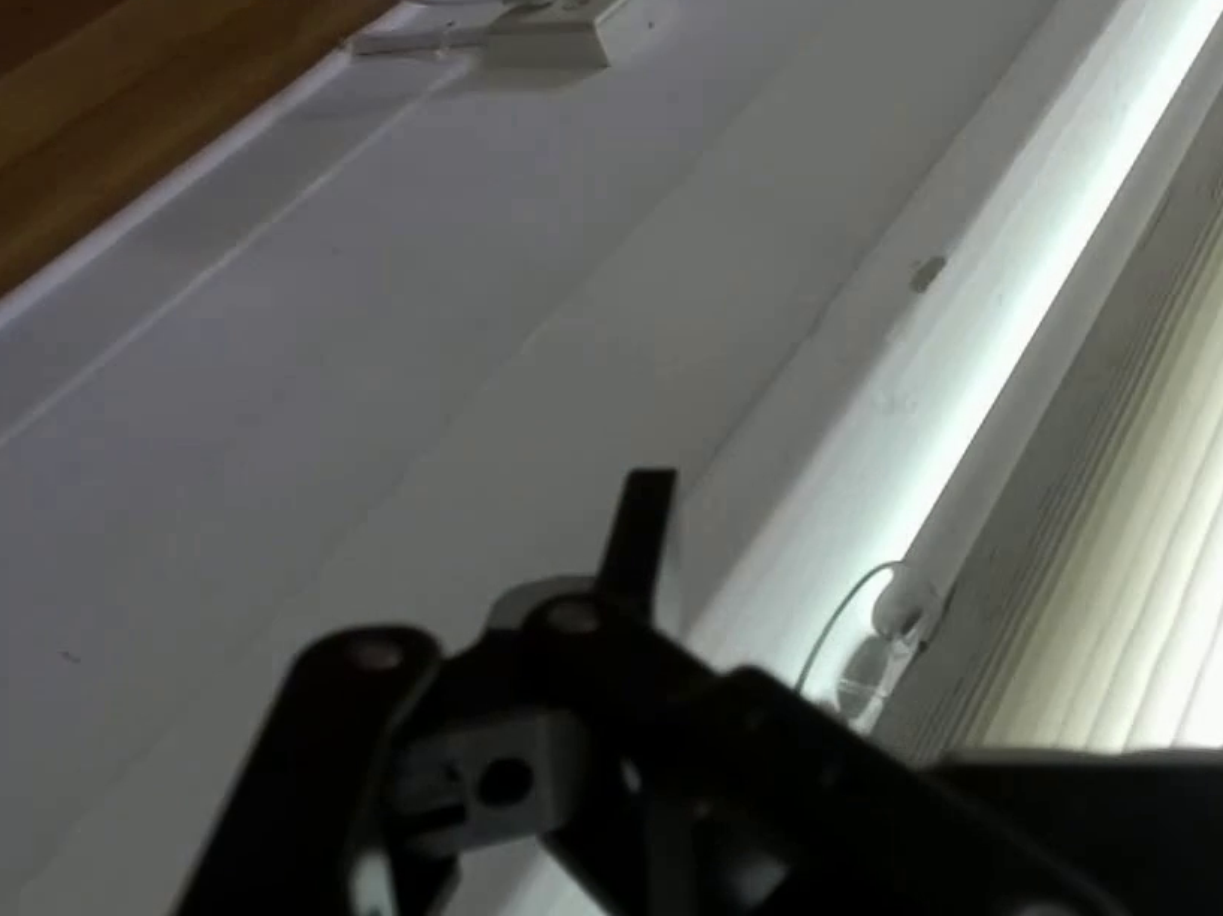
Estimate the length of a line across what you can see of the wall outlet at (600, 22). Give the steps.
Actual span ≈ 13.4 cm
Edge pixels: (486, 29), (669, 19)
Span in pixels = √((669 − 486)² + (29 − 19)²) = 183 px
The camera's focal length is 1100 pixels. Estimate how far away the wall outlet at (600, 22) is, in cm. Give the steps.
Distance from the camera = focal length × actual span ÷ span in pixels = 1100 × 13.4 ÷ 183 = 80.5 cm
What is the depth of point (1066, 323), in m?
0.27
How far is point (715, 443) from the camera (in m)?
0.27
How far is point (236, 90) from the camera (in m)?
0.87
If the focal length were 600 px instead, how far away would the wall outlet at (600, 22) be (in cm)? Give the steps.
Distance from the camera = focal length × actual span ÷ span in pixels = 600 × 13.4 ÷ 183 = 43.9 cm
